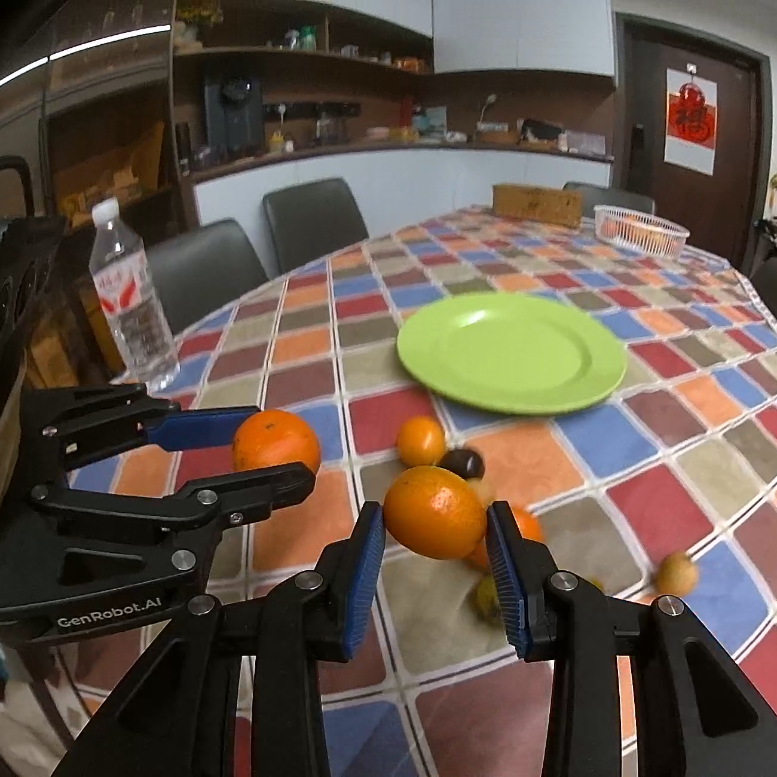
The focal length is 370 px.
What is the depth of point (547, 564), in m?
0.084
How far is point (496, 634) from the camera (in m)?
0.159
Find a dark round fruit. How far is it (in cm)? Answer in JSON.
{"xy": [463, 464], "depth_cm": 22.1}
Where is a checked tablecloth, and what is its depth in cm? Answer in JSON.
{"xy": [669, 455], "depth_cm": 24.5}
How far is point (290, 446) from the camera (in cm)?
13.8
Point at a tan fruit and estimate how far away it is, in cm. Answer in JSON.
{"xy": [676, 572], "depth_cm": 15.3}
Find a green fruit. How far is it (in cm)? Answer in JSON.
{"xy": [485, 598], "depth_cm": 15.9}
